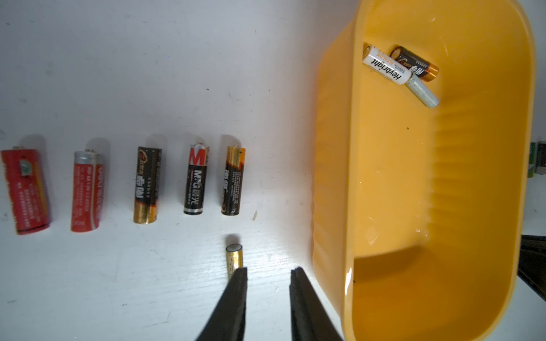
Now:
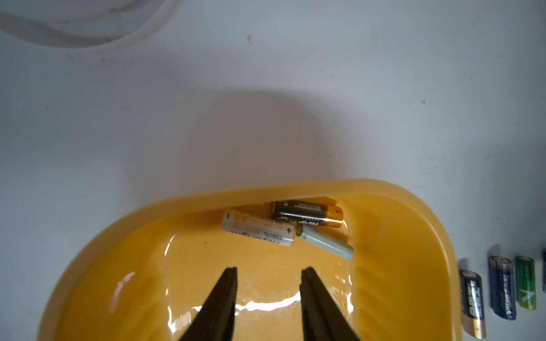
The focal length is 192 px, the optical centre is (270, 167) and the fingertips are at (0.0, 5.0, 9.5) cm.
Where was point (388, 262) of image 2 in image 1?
[472, 91]
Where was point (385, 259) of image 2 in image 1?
[469, 92]
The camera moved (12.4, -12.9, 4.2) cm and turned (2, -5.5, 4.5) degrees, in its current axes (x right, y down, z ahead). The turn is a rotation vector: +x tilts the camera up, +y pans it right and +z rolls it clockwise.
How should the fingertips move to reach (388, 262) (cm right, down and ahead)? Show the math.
In image 1: (472, 91)
Lens distortion: small
Corrected for the turn = (472, 91) rotated by (-2, 5.5, -4.5) degrees = (504, 73)
Disparity in y = 73 - 262 = -189 px
Pixels from centre = 73 - 167 = -94 px
Depth = (focal length * move down - pixels from centre * move ahead) / disparity = (192 * (-12.9) - (-94) * 4.2) / (-189) = (-2476.8 - (-394.8)) / (-189) = -2082 / (-189) = 11.0 cm
Right of the camera ≈ 6.8 cm
Down from the camera ≈ 5.1 cm
Offset = (right, down, depth) - fingertips = (6.8, 5.1, 11.0) - (0.0, 5.0, 9.5) = (6.8, 0.1, 1.5) cm
Between the fingers? no
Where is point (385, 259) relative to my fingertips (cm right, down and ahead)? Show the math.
In image 1: (469, 92)
Lens distortion: small
Corrected for the turn = (469, 92) rotated by (-2, 5.5, -4.5) degrees = (501, 74)
Disparity in y = 74 - 259 = -185 px
Pixels from centre = 74 - 167 = -93 px
Depth = (focal length * move down - pixels from centre * move ahead) / disparity = (192 * (-12.9) - (-93) * 4.2) / (-185) = (-2476.8 - (-390.6)) / (-185) = -2086.2 / (-185) = 11.3 cm
Right of the camera ≈ 6.8 cm
Down from the camera ≈ 5.1 cm
Offset = (right, down, depth) - fingertips = (6.8, 5.1, 11.3) - (0.0, 5.0, 9.5) = (6.8, 0.1, 1.8) cm
Between the fingers? no
